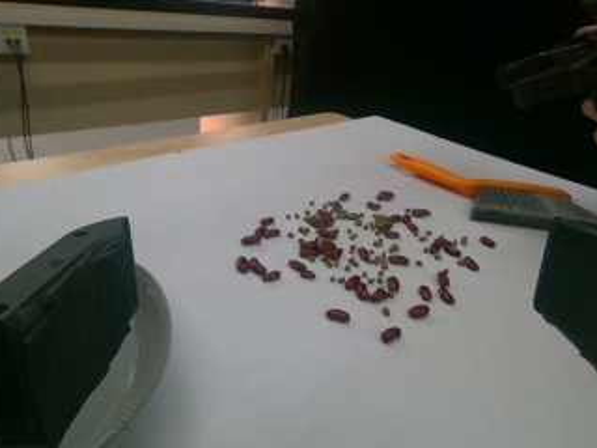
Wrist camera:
(1) Distance of the spot at pixel (53, 81) relative to the beans at (362, 254)?
Solution: 54 in
(2) Distance of the spot at pixel (312, 45) relative to the spot at pixel (299, 312)?
Solution: 51 in
(3) Distance of the spot at pixel (478, 219) relative to the spot at pixel (206, 185)?
Solution: 11 in
